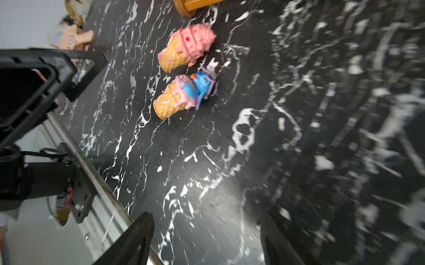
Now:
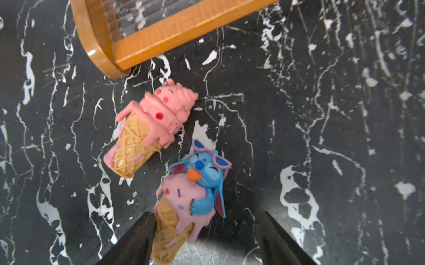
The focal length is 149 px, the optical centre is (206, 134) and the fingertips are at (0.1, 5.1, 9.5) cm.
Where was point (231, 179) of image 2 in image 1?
[213, 101]
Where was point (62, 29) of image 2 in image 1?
out of view
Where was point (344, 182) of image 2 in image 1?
[279, 135]
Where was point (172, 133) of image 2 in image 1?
[191, 54]
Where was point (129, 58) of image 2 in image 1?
[192, 3]
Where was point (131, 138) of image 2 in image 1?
[171, 46]
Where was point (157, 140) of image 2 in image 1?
[181, 52]
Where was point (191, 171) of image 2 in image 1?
[193, 75]
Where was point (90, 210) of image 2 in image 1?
[146, 88]
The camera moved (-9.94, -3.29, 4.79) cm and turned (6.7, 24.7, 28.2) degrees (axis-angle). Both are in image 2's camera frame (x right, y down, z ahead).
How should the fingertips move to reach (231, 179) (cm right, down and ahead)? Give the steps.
Same point in image 1: (213, 101)
Lens distortion: small
With the camera's turn undone = (213, 101) rotated by (-6.7, -24.7, -28.2) degrees = (135, 133)
Disparity in x = 135 - 231 = -96 px
Pixels from centre = 135 - 206 = -71 px
Depth = (focal length * move right - pixels from centre * move ahead) / disparity = (149 * (-9.94) - (-71) * 4.79) / (-96) = (-1481.06 - (-340.09)) / (-96) = -1140.97 / (-96) = 11.9 cm
Right of the camera ~ 2.0 cm
Down from the camera ~ 3.4 cm
From the fingertips = (right, down, depth) - fingertips = (2.0, 3.4, 11.9) - (0.1, 5.1, 9.5) = (1.9, -1.7, 2.4) cm
Would closing now pinch that exact spot? no
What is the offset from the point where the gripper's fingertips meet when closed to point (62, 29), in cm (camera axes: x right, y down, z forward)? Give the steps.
Same point in image 1: out of view, so can't triangulate
Depth ~ 15.5 cm
Right of the camera ~ -15.1 cm
Down from the camera ~ -10.3 cm
From the fingertips = (right, down, depth) - fingertips = (-15.1, -10.3, 15.5) - (0.1, 5.1, 9.5) = (-15.2, -15.4, 6.0) cm
Would closing now pinch that exact spot? no
